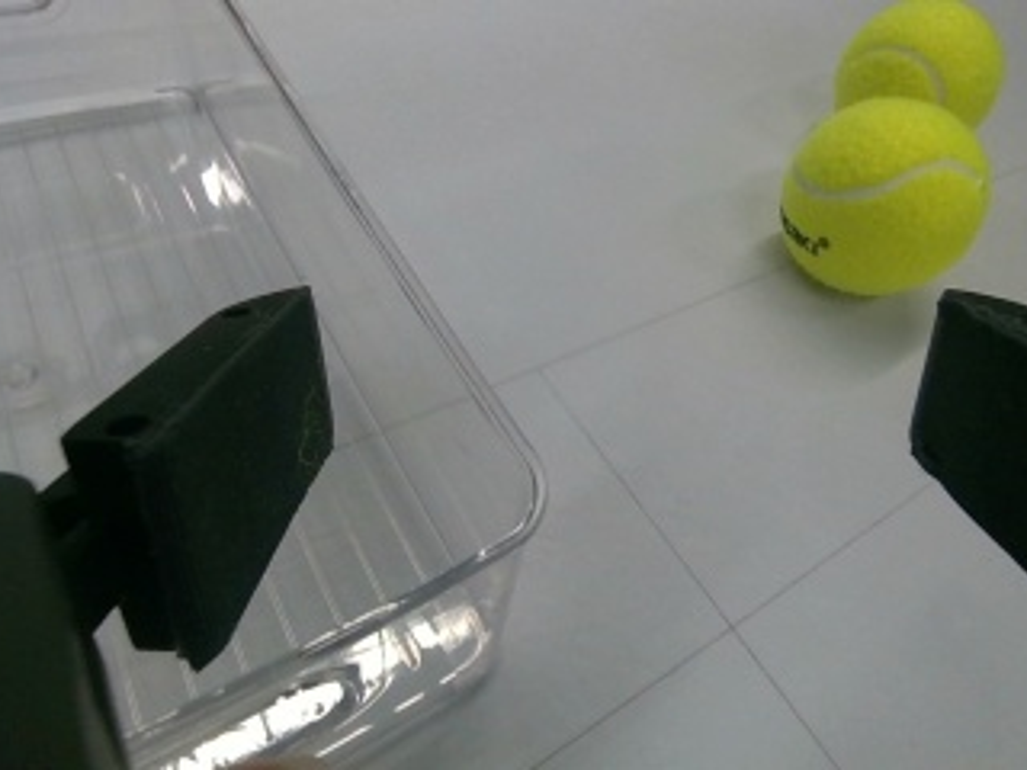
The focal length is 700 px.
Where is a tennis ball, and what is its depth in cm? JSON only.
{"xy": [887, 187], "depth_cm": 21.2}
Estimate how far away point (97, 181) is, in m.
0.23
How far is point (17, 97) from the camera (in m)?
0.25
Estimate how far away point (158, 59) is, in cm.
28.3
